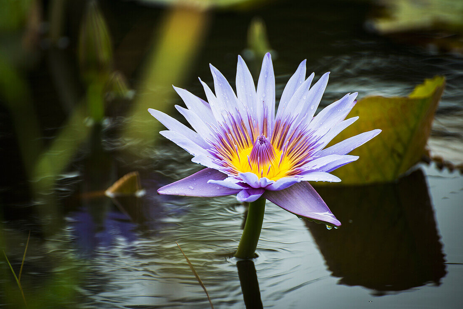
How far does the floating leaf fragment at <126, 186> lie from the point of view of this shot, in cm?
50.8cm
How far from the camera would you say the purple petal at <199, 185> is, in cm?
37.8cm
how far away is the flower center at <262, 160> from the camera in this shot
I need it in cm.
38.7cm
Distance to the spot at pixel <181, 157> exceeds distance to the spot at pixel <297, 225> by how much, in cm?
9.1cm
Okay, how far behind the spot at pixel <245, 147> does the yellow-green leaf at <393, 134> sit, in cm?
10.0cm
I want to know how far the spot at pixel <407, 85> is from the camera. I need it in cm.
66.2cm
